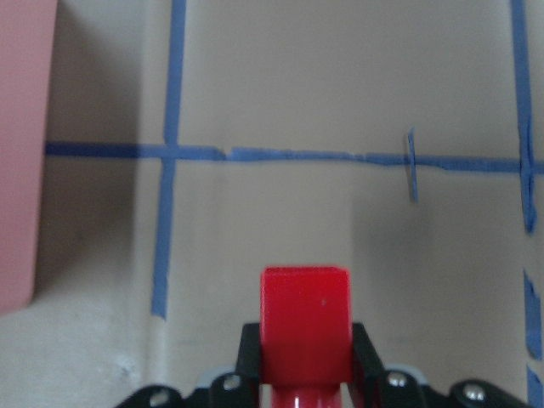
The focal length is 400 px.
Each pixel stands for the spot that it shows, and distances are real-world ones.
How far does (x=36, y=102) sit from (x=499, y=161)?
0.985 feet

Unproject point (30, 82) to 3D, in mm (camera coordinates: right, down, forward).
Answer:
(-148, -74, 239)

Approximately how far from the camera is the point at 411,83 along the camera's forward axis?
26.8cm

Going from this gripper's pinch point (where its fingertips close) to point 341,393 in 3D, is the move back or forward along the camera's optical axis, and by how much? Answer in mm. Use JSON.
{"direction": "back", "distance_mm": 20}

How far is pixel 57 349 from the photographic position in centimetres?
24.9

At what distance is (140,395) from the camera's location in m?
0.10

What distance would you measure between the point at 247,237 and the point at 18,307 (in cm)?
14.5

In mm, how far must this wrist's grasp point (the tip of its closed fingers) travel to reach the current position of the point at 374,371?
45

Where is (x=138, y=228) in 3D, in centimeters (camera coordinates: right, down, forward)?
(-8.8, 1.6, 25.8)

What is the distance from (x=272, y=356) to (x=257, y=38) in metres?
0.22

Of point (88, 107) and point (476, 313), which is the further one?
point (88, 107)

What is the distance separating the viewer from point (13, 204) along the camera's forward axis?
0.23 meters

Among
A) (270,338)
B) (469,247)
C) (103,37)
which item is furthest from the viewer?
(103,37)

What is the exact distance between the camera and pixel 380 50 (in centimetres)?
27.1

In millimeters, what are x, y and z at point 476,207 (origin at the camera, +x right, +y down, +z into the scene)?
(132, 2, 257)

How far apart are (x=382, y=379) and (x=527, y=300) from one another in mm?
188

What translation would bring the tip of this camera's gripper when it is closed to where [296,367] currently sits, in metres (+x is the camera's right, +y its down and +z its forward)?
(-0.004, -0.002, -0.025)

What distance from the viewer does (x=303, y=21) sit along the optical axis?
275 mm

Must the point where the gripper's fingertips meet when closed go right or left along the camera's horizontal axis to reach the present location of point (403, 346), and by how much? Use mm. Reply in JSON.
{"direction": "right", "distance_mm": 69}

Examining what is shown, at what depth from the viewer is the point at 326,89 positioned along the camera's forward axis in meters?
0.27

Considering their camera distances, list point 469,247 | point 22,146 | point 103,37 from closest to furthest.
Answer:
point 22,146, point 469,247, point 103,37

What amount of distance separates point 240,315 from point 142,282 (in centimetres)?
6.7

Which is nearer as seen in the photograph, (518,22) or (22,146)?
(22,146)

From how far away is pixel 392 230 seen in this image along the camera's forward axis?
0.839ft

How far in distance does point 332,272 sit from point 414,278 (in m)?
0.14

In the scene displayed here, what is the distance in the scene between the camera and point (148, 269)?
0.25 m
